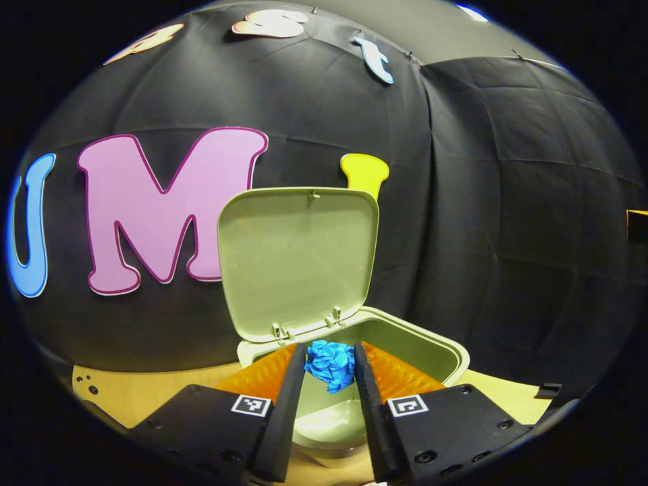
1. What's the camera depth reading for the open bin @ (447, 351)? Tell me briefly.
Estimated at 17.5 centimeters.
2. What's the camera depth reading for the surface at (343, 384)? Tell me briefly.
Estimated at 10.4 centimeters.
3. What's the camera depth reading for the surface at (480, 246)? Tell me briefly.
Estimated at 56.8 centimeters.
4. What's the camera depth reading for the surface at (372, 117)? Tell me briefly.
Estimated at 44.9 centimeters.
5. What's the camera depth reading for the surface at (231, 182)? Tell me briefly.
Estimated at 31.2 centimeters.
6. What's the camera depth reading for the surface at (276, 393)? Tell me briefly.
Estimated at 7.0 centimeters.
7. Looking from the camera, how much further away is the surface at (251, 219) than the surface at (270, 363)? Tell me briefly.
Depth difference is 8.6 centimeters.
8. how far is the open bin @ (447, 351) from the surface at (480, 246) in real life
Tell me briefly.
~55.7 centimeters
